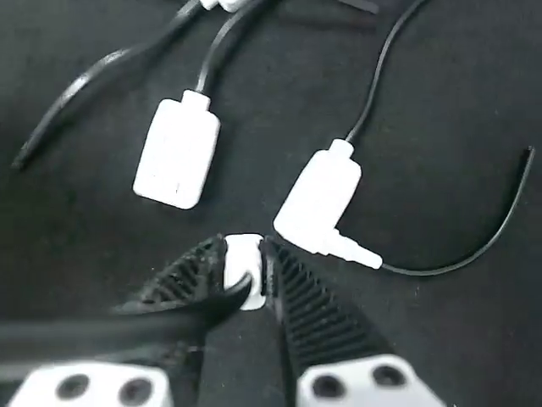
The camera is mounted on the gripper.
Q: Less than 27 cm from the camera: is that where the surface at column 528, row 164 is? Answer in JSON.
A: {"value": true}
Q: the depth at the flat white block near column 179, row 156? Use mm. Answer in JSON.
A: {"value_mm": 183}
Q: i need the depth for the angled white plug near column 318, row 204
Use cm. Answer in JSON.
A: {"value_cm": 18.3}
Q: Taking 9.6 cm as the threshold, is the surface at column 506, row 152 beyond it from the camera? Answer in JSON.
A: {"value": true}
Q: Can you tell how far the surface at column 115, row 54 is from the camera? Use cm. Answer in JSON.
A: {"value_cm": 19.9}
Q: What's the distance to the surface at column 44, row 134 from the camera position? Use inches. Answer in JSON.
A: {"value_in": 7.9}
